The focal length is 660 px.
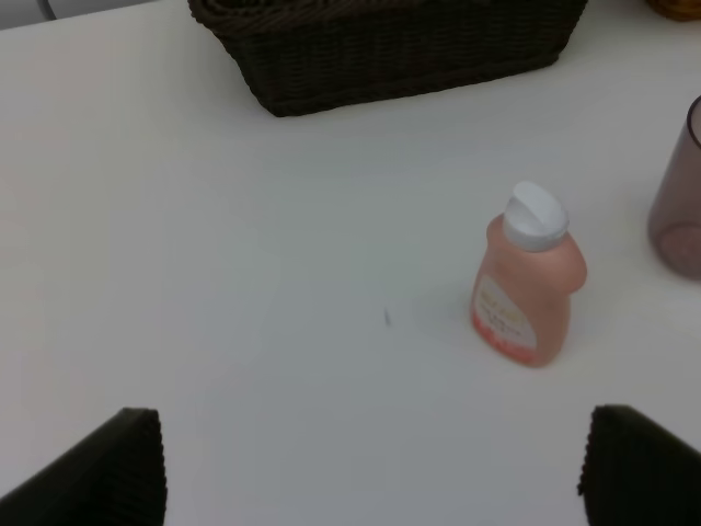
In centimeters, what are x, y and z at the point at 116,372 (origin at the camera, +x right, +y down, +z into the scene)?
(-13.6, 6.0, 37.9)

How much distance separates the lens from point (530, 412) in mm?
356

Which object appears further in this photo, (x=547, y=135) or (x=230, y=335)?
(x=547, y=135)

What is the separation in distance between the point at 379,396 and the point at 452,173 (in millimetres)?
173

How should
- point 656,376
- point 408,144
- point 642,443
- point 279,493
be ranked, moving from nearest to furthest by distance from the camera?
1. point 642,443
2. point 279,493
3. point 656,376
4. point 408,144

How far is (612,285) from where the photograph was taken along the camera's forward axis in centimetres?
40.0

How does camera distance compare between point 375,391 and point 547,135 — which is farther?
point 547,135

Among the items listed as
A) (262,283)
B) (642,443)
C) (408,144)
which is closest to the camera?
(642,443)

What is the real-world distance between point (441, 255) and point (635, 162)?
156 mm

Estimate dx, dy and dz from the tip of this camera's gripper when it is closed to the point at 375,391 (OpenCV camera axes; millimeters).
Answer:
(6, 39, 243)

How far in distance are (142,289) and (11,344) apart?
79 mm

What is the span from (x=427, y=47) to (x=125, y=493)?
0.414 m

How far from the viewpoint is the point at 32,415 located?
14.36 inches

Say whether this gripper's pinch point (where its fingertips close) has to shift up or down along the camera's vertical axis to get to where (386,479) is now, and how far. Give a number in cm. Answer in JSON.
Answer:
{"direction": "down", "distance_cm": 7.8}

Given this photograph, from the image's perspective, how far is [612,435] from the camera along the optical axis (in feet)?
0.361

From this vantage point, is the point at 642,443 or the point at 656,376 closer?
the point at 642,443

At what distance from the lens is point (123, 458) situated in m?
0.103

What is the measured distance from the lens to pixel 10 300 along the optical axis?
1.340ft

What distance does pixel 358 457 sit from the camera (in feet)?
1.136

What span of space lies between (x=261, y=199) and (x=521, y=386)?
0.685 ft

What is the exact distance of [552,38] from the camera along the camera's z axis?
0.487 m

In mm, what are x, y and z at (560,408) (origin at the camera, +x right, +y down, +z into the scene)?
(108, 75, 357)

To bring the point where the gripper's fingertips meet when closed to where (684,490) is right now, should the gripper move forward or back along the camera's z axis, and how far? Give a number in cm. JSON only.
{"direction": "back", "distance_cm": 3.4}

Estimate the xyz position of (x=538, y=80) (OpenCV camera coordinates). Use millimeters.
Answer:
(138, -142, 511)

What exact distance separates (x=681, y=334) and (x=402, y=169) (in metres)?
0.203

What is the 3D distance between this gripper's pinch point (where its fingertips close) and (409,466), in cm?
23.2

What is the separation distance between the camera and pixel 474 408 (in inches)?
14.14
